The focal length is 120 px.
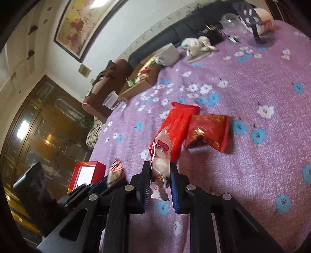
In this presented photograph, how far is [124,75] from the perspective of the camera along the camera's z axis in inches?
58.64

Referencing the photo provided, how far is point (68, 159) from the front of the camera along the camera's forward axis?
2.33m

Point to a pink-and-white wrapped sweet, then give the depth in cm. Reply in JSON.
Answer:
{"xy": [160, 156], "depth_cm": 10.9}

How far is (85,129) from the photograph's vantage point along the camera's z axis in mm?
2839

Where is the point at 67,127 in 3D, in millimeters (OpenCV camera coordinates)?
(-2377, -170, 2442)

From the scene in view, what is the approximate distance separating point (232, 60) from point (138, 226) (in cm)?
37.1

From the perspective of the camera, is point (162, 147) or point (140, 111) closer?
point (162, 147)

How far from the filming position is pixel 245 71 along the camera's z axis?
15.6cm

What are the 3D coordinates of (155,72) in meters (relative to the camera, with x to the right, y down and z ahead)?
(-0.012, -0.224, 0.391)

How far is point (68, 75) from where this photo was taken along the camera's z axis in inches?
80.07

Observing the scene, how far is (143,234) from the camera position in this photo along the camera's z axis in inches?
5.12

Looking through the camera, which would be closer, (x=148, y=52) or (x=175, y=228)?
(x=175, y=228)

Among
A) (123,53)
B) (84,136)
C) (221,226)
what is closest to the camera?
(221,226)

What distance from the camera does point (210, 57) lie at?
0.25 meters

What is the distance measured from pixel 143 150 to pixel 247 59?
11.76 inches

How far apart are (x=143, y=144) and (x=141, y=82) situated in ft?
0.79

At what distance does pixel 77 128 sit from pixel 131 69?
2.29 m

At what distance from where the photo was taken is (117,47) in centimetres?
142.1
